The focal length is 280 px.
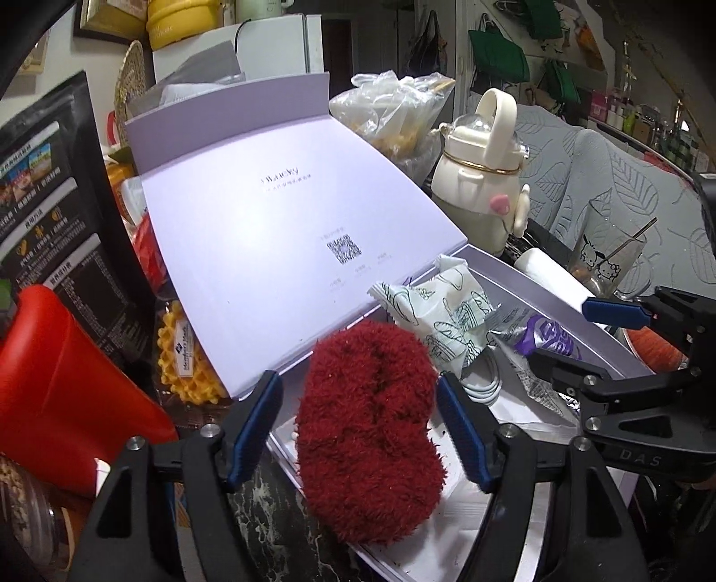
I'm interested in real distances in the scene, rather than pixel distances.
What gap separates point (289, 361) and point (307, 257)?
2.72 inches

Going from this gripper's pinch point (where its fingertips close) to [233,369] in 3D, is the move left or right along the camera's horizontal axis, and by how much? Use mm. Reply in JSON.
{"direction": "left", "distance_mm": 67}

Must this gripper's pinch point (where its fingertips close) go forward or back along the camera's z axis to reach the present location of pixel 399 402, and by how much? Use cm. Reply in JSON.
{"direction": "back", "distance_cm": 2.3}

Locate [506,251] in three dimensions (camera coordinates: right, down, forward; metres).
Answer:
(0.198, -0.068, 0.320)

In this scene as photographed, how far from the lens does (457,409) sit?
3.52 inches

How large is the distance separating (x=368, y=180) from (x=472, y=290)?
0.13 m

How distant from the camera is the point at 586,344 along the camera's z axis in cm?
16.8

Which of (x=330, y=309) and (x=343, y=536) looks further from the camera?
(x=330, y=309)

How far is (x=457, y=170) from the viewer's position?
0.22m

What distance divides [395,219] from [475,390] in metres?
0.14

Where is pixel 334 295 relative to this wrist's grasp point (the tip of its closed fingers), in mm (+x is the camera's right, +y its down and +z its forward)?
(-14, -39, 40)

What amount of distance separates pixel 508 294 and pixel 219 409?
0.25 metres

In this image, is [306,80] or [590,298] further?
[306,80]

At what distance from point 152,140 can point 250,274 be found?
171 millimetres

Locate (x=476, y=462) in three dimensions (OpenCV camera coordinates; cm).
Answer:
(3.5, 4.7, 6.6)

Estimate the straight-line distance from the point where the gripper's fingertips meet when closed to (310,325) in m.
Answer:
0.04

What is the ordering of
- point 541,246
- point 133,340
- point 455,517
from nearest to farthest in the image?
point 455,517
point 133,340
point 541,246

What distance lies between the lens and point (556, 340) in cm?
15.4

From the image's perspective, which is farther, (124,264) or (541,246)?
(541,246)

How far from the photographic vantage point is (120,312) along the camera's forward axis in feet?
0.52

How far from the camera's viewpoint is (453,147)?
0.717ft

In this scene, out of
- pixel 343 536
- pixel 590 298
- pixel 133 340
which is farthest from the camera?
pixel 133 340

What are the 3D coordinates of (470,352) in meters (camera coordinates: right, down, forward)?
(0.076, 0.033, 0.171)

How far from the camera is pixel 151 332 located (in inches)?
7.52

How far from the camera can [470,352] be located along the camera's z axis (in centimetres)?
17.1

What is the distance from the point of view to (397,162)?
0.32 metres

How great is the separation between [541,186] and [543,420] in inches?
24.53
